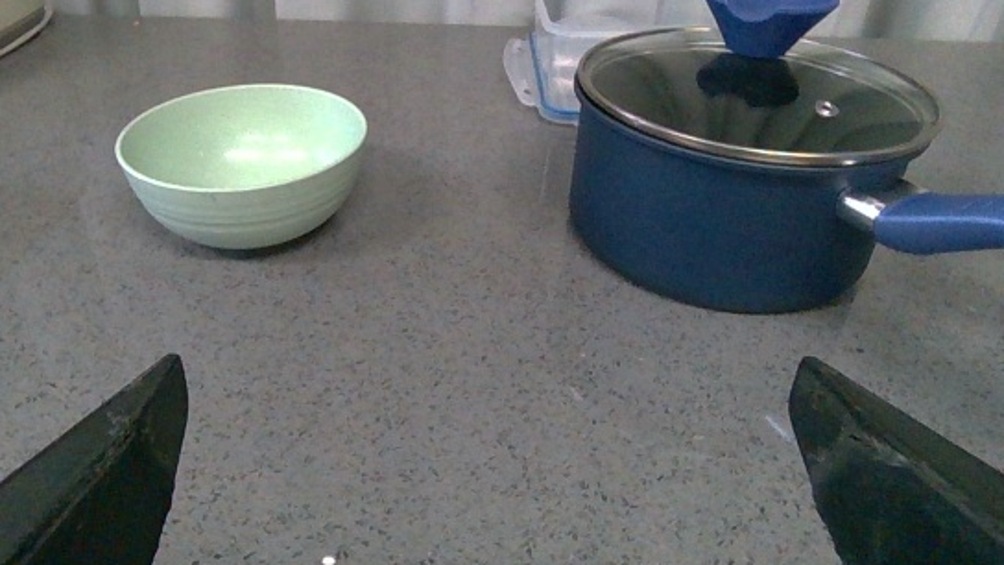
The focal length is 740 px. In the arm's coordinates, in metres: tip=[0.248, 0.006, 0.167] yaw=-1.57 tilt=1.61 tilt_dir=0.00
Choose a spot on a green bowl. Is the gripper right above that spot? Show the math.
Green bowl: pixel (242, 165)
Where the gripper would land: below the image
Error right in the image ≈ -0.119 m
Error up in the image ≈ 0.341 m
Image right, in the arm's axes = (cos(yaw), sin(yaw)) = (cos(-1.57), sin(-1.57)) = (0.001, -1.000)
Image up, in the arm's axes = (-sin(yaw), cos(yaw)) = (1.000, 0.001)
Move = error right × image right + error up × image up = -0.119 × (0.001, -1.000) + 0.341 × (1.000, 0.001) = (0.341, 0.119) m
New position = tip + move = (0.248, 0.006) + (0.341, 0.119) = (0.589, 0.125) m
Distance to move = √(0.341² + 0.119²) = 0.361 m
Lined up (within 0.02 m)? 0.361 ≥ 0.02, so no
